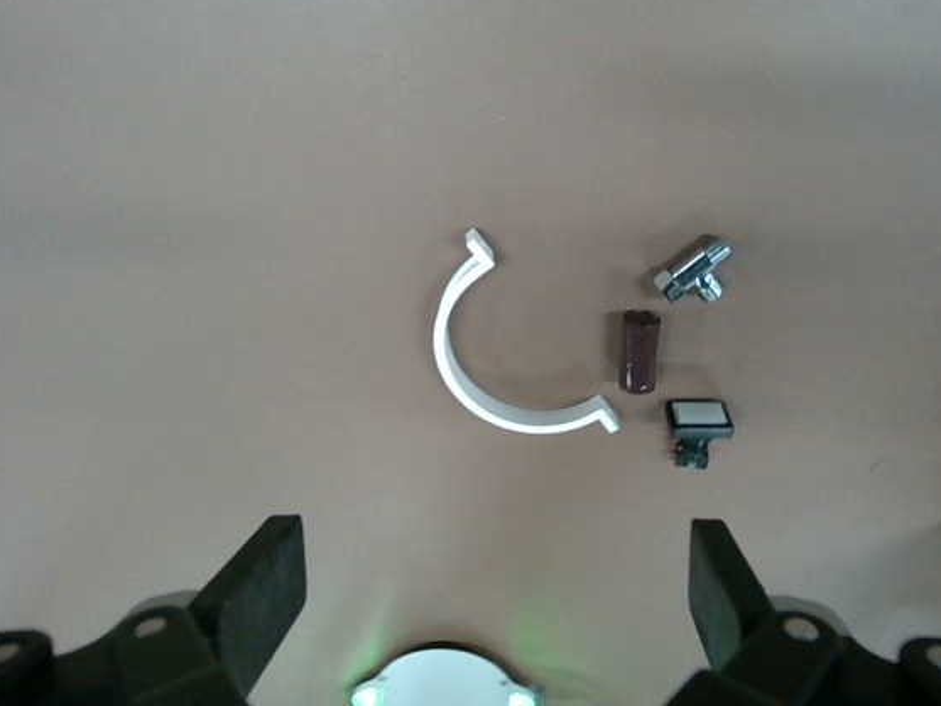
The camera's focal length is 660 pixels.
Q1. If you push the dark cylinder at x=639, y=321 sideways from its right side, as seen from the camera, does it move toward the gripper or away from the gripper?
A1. Toward the gripper

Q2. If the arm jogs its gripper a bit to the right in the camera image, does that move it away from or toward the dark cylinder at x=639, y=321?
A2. Toward

